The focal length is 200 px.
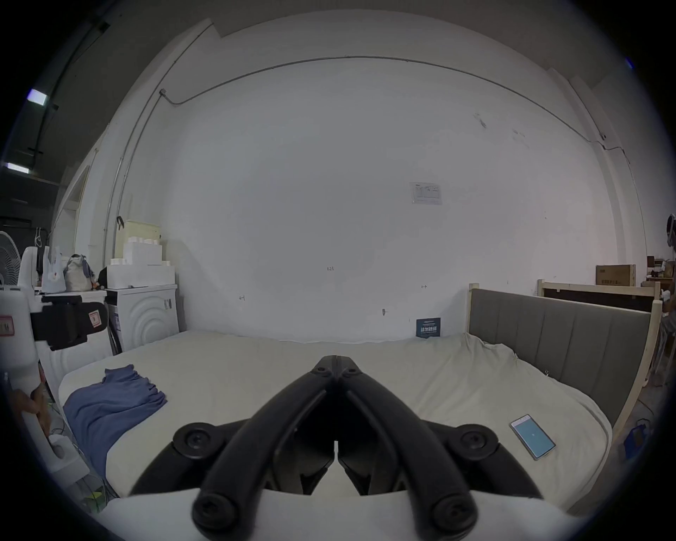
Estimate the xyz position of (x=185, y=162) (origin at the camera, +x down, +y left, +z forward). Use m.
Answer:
(-1.071, 1.505, 1.398)

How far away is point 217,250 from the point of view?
1.348m

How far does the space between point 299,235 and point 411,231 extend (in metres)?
0.744

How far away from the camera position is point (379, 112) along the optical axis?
49.68 inches

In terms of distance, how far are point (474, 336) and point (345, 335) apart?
81.1 cm

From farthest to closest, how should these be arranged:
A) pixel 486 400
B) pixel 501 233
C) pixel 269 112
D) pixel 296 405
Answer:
pixel 269 112, pixel 501 233, pixel 486 400, pixel 296 405

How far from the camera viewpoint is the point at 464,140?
1.209 metres

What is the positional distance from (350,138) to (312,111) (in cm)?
45.5

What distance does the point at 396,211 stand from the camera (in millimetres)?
1255

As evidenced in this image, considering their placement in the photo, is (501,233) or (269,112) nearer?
(501,233)

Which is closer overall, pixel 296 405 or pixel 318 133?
pixel 296 405

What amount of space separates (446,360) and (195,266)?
182.0 cm

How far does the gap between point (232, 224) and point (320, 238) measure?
693 millimetres

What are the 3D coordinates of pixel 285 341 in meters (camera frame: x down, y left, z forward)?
(0.440, 0.330, 1.167)

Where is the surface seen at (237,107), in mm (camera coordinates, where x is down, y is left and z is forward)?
(-1595, 982, 1364)

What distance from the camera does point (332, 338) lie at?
4.150 ft

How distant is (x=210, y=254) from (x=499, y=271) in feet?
7.250

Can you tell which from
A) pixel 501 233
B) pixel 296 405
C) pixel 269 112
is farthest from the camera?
pixel 269 112

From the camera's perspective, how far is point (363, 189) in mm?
1272

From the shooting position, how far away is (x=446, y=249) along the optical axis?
1.226 meters

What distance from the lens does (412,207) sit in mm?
1247

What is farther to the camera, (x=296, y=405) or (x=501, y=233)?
(x=501, y=233)

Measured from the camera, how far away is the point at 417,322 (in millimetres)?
1231
